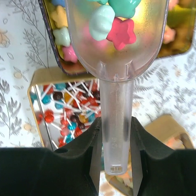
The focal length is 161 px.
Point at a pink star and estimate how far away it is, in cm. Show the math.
Pixel: (120, 34)
Endpoints: (117, 49), (129, 19)
Size in pixels = sqrt((129 - 117)^2 + (49 - 19)^2) = 32 px
True size: about 1.7 cm
Distance = focal length * true size / size in pixels = 161 * 1.7 / 32 = 8.6 cm
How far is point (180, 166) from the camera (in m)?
0.04
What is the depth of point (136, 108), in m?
0.31
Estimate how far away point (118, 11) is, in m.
0.08
